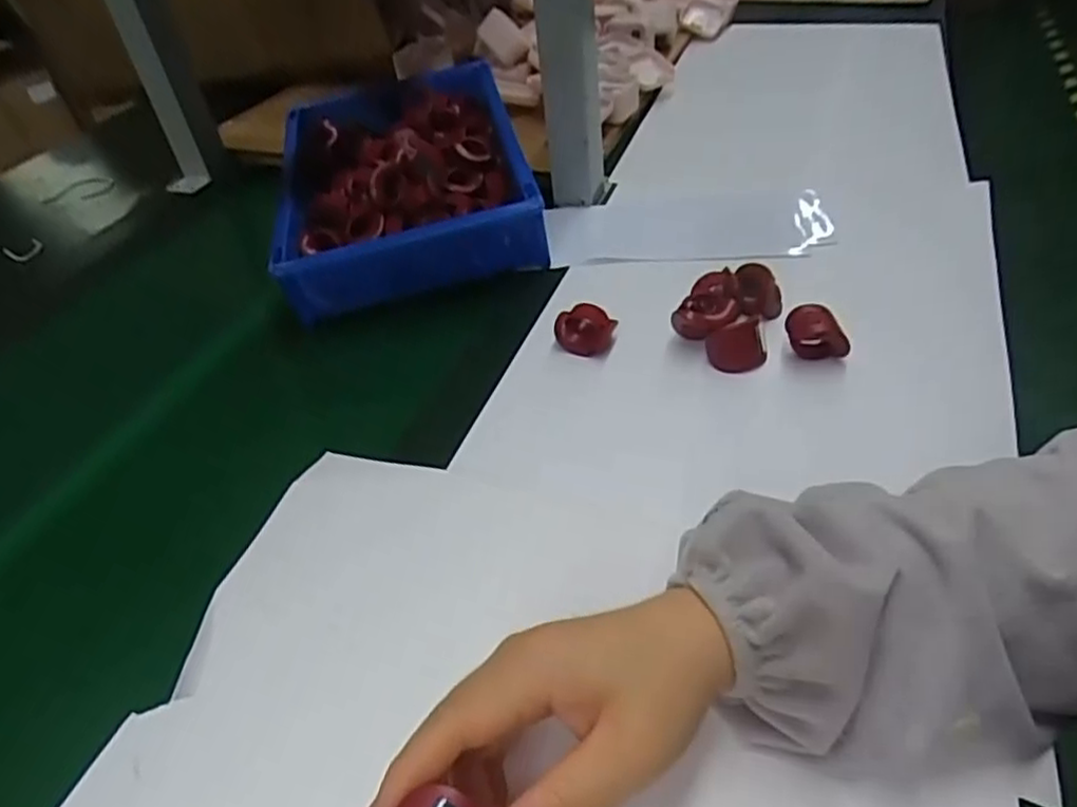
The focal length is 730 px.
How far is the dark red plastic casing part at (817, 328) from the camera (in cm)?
46.6
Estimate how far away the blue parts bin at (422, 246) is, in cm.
66.6
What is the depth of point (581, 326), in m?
0.491
